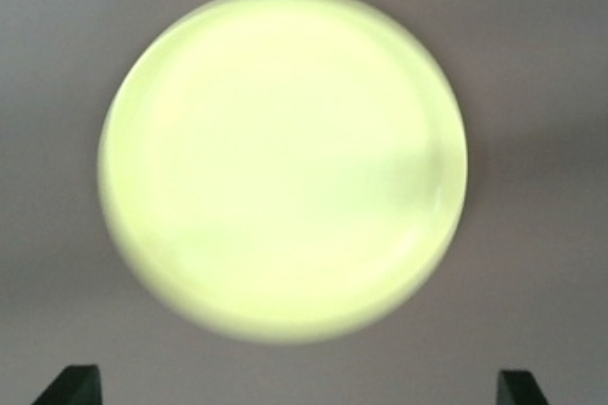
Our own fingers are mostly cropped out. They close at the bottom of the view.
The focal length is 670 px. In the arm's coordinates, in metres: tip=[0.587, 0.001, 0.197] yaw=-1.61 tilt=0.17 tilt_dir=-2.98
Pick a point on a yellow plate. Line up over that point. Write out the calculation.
Yellow plate: pixel (283, 144)
Where the gripper would land: (313, 152)
Error right in the picture ≈ -0.015 m
Error up in the picture ≈ 0.004 m
Picture right, in the arm's axes = (cos(yaw), sin(yaw)) = (cos(-1.61), sin(-1.61)) = (-0.039, -0.999)
Picture up, in the arm's axes = (-sin(yaw), cos(yaw)) = (0.999, -0.039)
Move = error right × picture right + error up × picture up = -0.015 × (-0.039, -0.999) + 0.004 × (0.999, -0.039) = (0.005, 0.015) m
New position = tip + move = (0.587, 0.001) + (0.005, 0.015) = (0.592, 0.016) m
Distance to move = √(0.005² + 0.015²) = 0.016 m
Lined up to begin with (within 0.02 m)? 0.016 < 0.02, so yes
